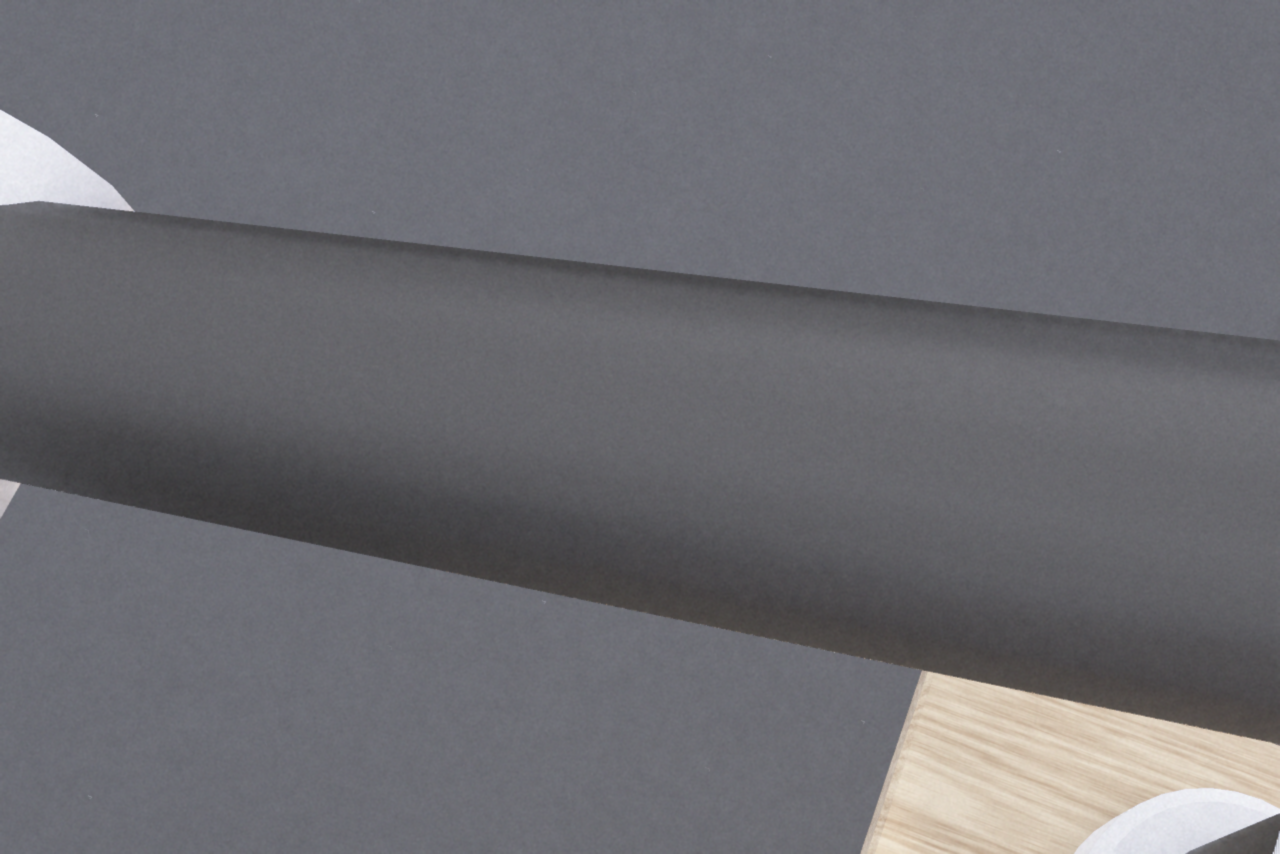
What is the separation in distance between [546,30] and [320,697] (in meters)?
0.51

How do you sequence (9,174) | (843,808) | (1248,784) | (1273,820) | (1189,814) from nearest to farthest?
(9,174), (1273,820), (1189,814), (1248,784), (843,808)

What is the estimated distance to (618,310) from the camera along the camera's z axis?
0.22 metres

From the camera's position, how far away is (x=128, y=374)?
24.4 cm

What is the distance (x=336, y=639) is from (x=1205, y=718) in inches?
39.13

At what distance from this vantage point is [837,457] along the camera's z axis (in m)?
0.20

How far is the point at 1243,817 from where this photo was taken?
0.46 metres

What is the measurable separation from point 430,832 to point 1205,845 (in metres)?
0.73

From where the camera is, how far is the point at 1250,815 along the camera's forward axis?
46.3 centimetres

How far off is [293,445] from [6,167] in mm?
81

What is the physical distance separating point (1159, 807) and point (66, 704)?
83.8cm

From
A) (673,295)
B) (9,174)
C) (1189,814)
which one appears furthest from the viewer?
(1189,814)

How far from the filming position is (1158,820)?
0.46m

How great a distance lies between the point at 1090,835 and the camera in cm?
49.2

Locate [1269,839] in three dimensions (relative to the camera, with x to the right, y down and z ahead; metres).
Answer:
(0.130, 0.085, 0.368)

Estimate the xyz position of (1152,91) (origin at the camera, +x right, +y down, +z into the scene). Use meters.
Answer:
(0.368, -0.241, 1.280)

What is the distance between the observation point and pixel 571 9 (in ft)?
4.29

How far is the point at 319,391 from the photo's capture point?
22.9 centimetres

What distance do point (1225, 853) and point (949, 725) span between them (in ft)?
0.39

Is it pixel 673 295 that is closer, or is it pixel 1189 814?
pixel 673 295

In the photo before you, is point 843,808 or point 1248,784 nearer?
point 1248,784

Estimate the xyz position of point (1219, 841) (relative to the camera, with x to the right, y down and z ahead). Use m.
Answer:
(0.137, 0.098, 0.422)

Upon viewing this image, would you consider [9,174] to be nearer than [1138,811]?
Yes
